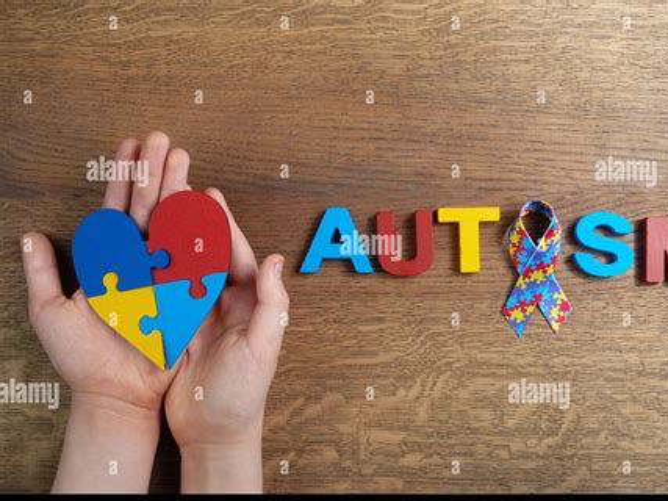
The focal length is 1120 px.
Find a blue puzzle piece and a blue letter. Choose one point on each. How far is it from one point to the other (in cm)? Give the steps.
Blue puzzle piece: at (113, 252), depth ≈ 70.7 cm
Blue letter: at (335, 248), depth ≈ 74.6 cm
Gap across the image ≈ 13.9 cm
Depth gap = 74.6 - 70.7 = 3.9 cm
Distance = sqrt(gap across the image^2 + depth gap^2) = sqrt(13.9^2 + 3.9^2) = 14.4 cm
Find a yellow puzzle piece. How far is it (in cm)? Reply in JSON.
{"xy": [130, 317], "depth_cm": 70.3}
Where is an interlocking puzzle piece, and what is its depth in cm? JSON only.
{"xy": [190, 238], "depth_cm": 70.2}
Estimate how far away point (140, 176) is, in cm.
72.2
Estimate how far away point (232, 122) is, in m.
0.749
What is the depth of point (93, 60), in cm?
74.9
